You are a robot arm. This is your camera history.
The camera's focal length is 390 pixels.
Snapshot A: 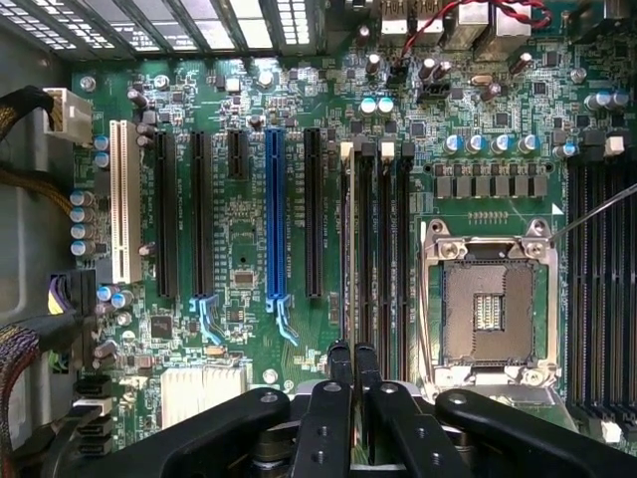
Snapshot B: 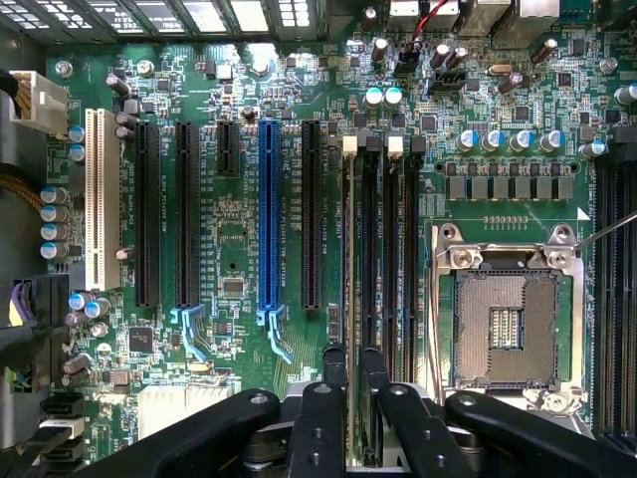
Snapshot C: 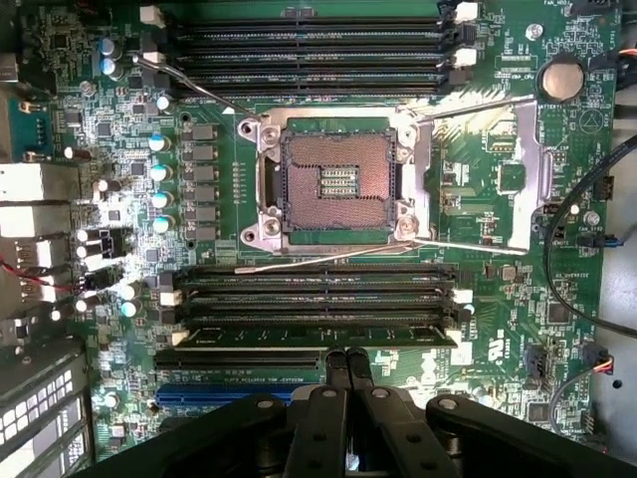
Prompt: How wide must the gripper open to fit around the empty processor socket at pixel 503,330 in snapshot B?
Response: 1.9 inches

